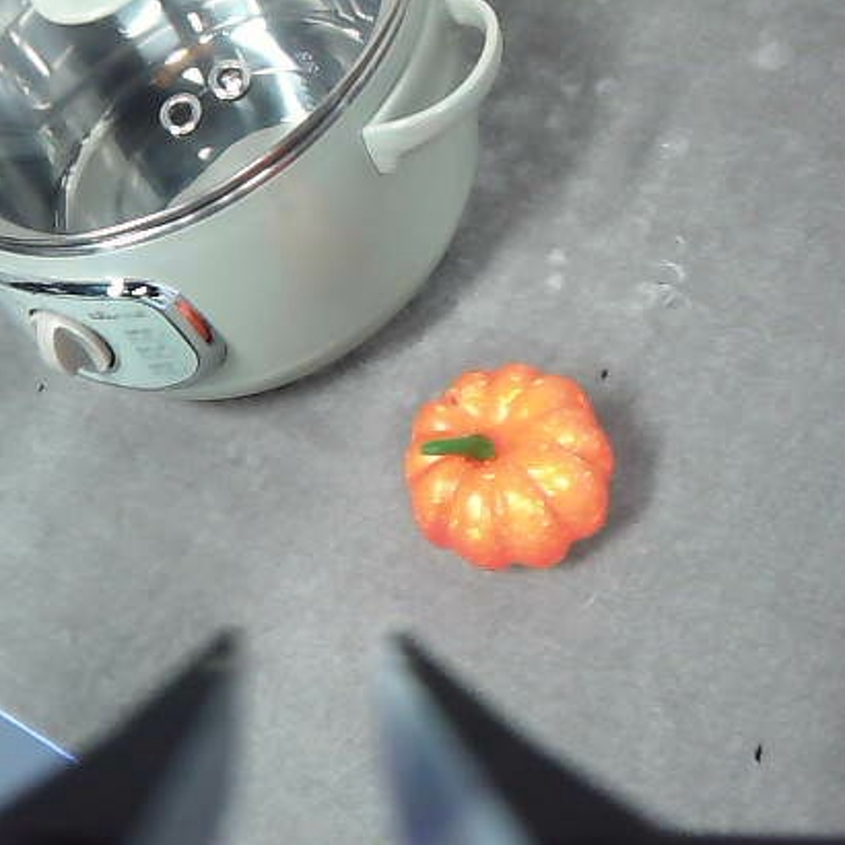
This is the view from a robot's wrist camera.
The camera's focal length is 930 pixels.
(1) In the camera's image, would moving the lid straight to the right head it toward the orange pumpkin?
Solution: Yes.
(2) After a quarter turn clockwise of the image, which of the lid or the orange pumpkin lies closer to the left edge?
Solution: The orange pumpkin.
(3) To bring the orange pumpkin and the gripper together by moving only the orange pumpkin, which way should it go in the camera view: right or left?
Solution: Left.
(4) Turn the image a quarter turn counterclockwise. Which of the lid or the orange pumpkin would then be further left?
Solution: The lid.
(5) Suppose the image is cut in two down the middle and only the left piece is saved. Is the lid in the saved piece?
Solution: Yes.
